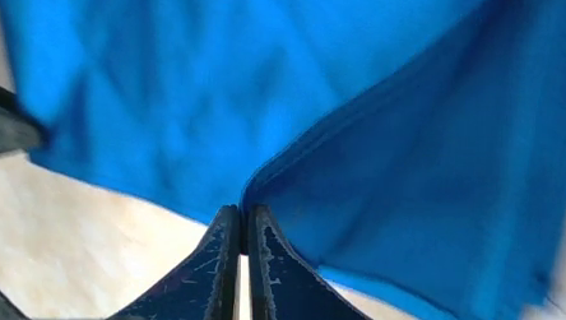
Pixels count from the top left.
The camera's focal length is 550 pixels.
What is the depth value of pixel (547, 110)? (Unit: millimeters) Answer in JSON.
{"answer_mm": 135}
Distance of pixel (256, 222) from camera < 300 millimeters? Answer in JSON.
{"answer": true}
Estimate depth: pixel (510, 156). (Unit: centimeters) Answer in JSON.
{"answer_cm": 14.4}
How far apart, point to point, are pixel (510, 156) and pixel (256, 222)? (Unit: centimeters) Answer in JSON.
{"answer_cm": 6.8}
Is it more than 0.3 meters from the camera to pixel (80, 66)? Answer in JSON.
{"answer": false}
